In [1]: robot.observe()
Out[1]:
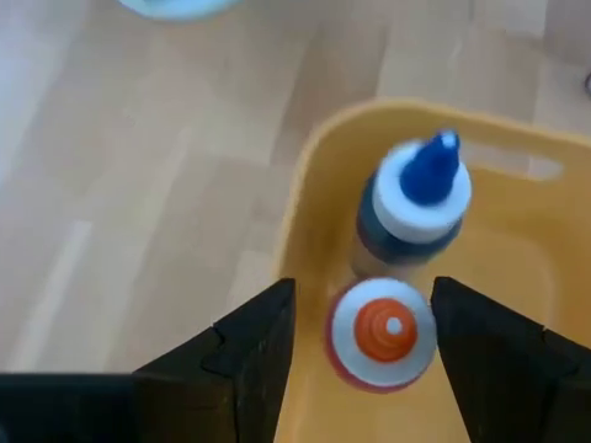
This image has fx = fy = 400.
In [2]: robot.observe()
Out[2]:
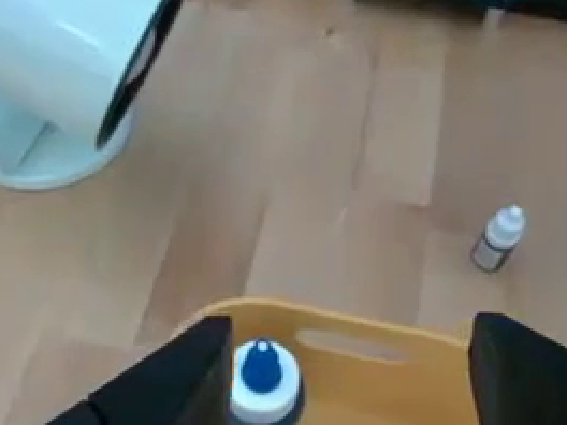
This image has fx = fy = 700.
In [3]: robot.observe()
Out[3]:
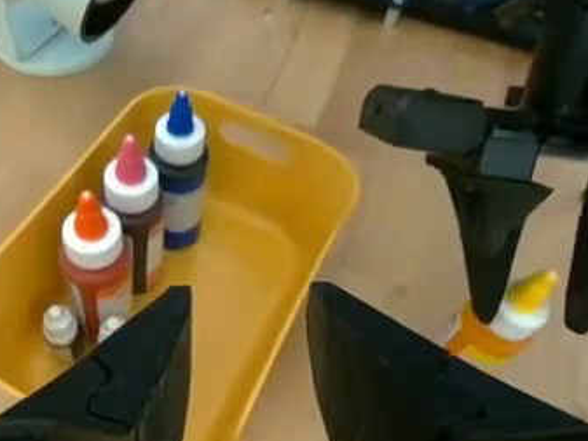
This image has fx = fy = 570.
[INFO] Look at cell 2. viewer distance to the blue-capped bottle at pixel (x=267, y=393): 24.4 cm
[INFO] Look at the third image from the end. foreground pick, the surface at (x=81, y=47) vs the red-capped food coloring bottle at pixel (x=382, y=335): The red-capped food coloring bottle at pixel (x=382, y=335)
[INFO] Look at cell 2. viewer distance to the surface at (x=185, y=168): 41.6 cm
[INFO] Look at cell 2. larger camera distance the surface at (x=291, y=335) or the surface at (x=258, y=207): The surface at (x=258, y=207)
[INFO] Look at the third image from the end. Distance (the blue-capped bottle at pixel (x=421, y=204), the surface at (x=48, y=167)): 21.3 cm
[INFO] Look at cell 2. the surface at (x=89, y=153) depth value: 40.8 cm
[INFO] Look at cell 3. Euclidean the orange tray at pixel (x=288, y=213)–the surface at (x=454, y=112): 16.9 cm
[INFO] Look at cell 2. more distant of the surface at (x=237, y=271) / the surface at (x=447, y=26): The surface at (x=447, y=26)
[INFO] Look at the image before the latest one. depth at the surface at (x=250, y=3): 50.1 cm
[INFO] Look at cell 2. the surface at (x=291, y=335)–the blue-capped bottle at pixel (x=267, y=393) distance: 5.3 cm
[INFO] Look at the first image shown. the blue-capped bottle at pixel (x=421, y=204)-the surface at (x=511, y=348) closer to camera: The surface at (x=511, y=348)
